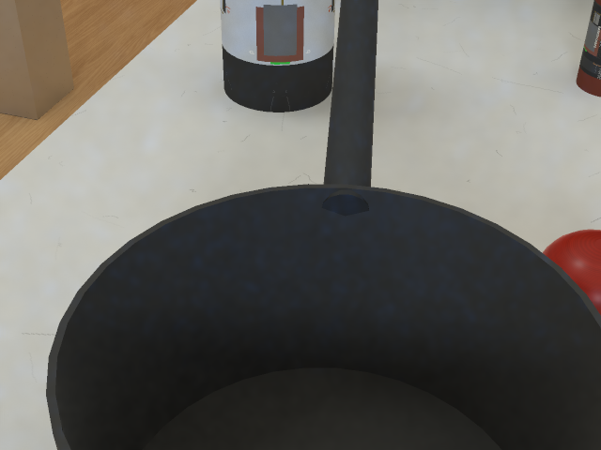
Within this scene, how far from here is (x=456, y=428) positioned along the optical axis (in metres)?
0.418

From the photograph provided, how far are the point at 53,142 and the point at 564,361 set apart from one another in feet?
1.379

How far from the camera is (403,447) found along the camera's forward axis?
1.341 feet

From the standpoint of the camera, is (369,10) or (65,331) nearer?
(65,331)

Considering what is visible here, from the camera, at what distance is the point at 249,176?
59.9 centimetres

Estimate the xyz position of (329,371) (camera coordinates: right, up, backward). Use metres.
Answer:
(0.015, -0.076, -0.447)

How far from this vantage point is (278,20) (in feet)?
2.054

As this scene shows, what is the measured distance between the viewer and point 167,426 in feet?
1.369

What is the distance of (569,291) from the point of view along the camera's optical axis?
1.099 feet

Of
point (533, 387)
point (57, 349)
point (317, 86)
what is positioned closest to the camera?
point (57, 349)

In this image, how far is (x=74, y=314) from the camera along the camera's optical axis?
0.319 meters

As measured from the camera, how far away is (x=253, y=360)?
0.437m

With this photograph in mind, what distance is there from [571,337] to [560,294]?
0.055 ft

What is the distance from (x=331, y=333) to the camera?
43.5 cm

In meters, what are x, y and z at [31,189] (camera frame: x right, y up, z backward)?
(-0.181, 0.024, -0.583)

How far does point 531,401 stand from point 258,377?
0.139 meters

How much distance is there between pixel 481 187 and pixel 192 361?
0.266 meters

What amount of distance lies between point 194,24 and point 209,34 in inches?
1.00

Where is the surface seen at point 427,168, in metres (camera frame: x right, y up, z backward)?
(0.090, 0.040, -0.611)

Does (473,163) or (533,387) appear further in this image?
(473,163)

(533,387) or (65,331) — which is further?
(533,387)

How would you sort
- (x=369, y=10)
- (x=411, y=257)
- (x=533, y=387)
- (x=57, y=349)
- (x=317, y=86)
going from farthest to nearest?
(x=317, y=86)
(x=369, y=10)
(x=411, y=257)
(x=533, y=387)
(x=57, y=349)

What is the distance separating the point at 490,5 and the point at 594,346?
1.945 feet
